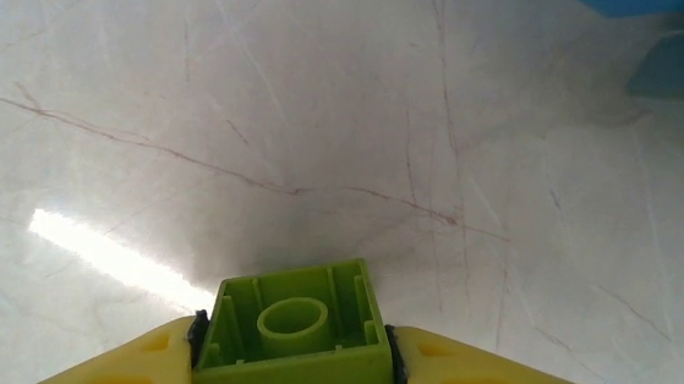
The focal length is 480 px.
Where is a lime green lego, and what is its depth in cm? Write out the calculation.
Location: (293, 373)
Edges: (194, 382), (390, 351)
Apparent span = √((390 − 194)² + (382 − 351)²) = 198 px
Real span ≈ 3.0 cm
Distance = focal length × real span ÷ apparent span = 480 × 3.0 ÷ 198 = 7.3 cm
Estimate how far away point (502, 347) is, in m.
0.12
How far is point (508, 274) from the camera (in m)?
0.11
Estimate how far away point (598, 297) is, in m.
0.11
